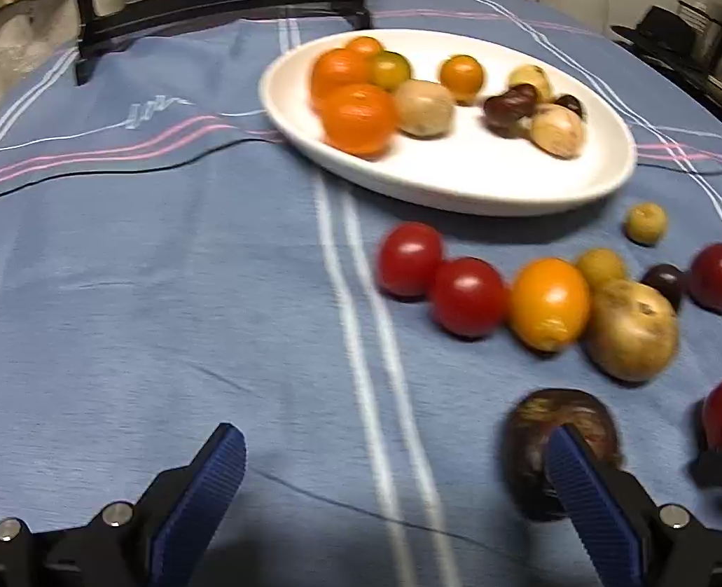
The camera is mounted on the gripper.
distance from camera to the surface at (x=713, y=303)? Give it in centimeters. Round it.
18
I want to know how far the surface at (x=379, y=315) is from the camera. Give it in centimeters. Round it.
18
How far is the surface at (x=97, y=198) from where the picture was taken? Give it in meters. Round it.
0.22
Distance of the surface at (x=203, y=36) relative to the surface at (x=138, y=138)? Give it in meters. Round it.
0.24
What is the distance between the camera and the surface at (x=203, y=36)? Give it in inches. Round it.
16
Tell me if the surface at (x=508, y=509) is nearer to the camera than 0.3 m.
yes
